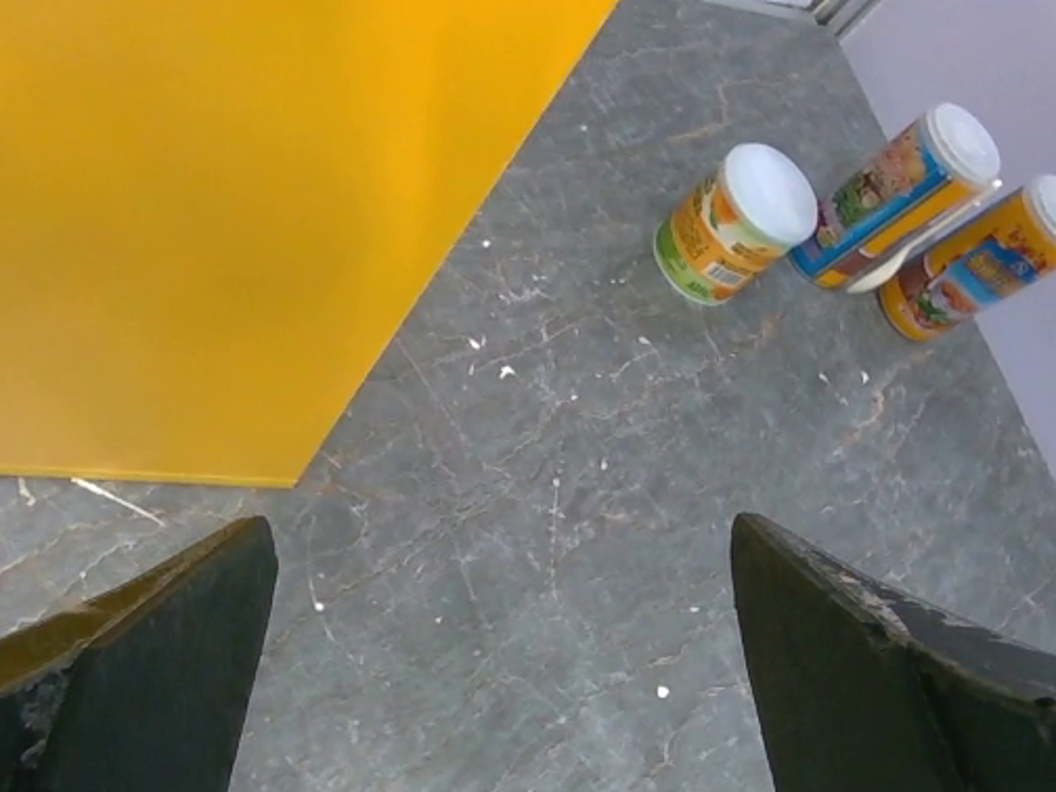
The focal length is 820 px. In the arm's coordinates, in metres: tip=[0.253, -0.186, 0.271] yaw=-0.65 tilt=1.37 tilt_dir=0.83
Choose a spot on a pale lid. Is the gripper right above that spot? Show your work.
Pale lid: at (772, 193)
Spot straight below the gripper: (255, 713)
Offset right in the image ≈ 0.264 m
Offset up in the image ≈ 0.320 m
Image right, in the arm's axes = (cos(yaw), sin(yaw)) = (cos(-0.65), sin(-0.65)) = (0.796, -0.605)
Image up, in the arm's axes = (-sin(yaw), cos(yaw)) = (0.605, 0.796)
Move = offset right × image right + offset up × image up = 0.264 × (0.796, -0.605) + 0.320 × (0.605, 0.796) = (0.404, 0.095) m
Goal = tip + move = (0.253, -0.186) + (0.404, 0.095) = (0.657, -0.091) m
Length of the move = √(0.404² + 0.095²) = 0.415 m
Lined up (within 0.02 m)? 0.415 ≥ 0.02, so no
